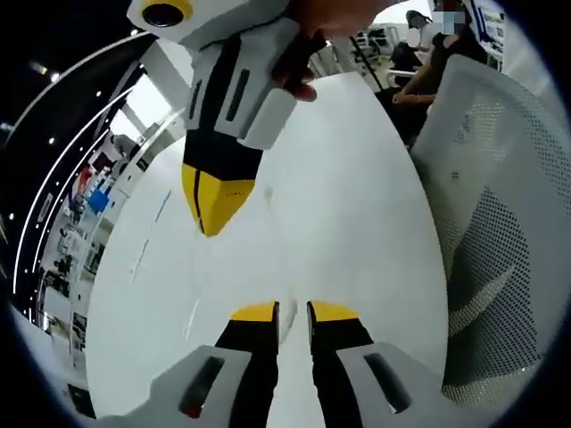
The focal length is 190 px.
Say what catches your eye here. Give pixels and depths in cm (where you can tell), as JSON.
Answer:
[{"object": "white mesh chair", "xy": [499, 232]}, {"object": "white table", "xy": [358, 197], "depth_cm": 22.2}]

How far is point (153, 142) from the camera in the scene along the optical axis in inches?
86.48

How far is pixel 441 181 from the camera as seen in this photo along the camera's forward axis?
174mm

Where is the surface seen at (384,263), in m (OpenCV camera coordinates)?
(0.092, 0.048, 0.168)

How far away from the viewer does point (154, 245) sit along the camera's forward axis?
0.357 m

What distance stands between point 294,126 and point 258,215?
0.233m

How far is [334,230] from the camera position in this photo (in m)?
0.211

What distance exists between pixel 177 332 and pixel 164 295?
0.262 feet

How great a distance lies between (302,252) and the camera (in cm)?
21.1

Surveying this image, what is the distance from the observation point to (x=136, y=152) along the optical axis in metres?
2.694

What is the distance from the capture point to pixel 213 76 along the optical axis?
0.267 ft

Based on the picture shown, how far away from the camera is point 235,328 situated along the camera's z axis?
0.074 metres

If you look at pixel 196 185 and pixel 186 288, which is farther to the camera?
pixel 186 288

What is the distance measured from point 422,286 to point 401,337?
2.03 inches

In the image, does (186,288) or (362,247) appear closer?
(362,247)

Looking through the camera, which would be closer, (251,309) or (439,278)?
(251,309)

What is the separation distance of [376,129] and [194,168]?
0.981 feet

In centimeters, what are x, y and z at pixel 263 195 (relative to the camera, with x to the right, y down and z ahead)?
(-4.3, -3.0, 29.2)
